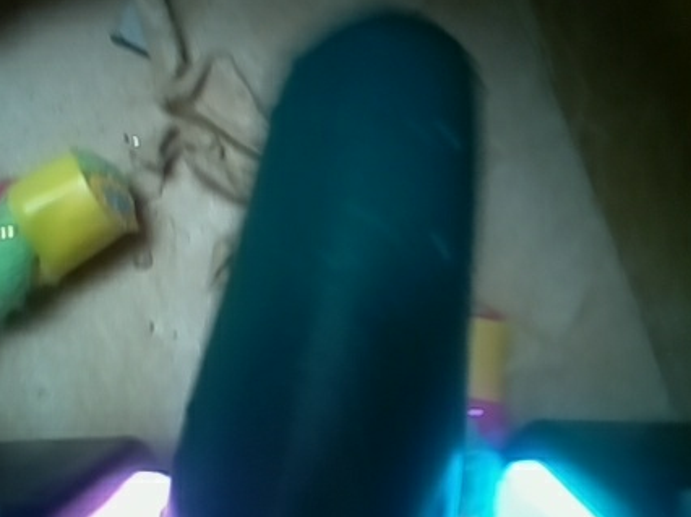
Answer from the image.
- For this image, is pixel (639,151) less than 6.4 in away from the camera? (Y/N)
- Y
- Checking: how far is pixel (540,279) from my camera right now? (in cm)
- Roughly 8.1 cm.
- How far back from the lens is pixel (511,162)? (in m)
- It's roughly 0.084 m from the lens.
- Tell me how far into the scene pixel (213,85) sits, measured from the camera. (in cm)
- About 8.1 cm from the camera.
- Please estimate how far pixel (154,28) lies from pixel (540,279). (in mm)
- My estimate is 71 mm.
